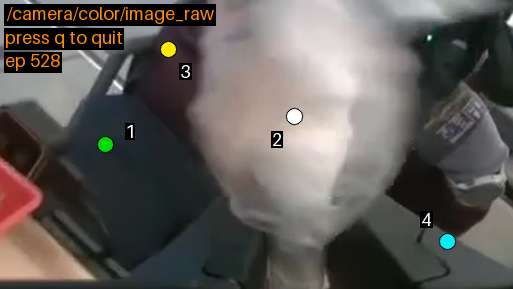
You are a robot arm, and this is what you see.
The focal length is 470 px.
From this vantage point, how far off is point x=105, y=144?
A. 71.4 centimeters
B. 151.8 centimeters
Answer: A
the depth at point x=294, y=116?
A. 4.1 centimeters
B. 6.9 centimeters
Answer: B
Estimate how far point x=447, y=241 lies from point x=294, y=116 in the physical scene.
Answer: 2.9 centimeters
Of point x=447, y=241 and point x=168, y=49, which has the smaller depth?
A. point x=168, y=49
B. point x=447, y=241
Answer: B
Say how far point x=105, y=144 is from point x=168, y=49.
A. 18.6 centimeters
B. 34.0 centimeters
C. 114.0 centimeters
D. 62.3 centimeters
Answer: A
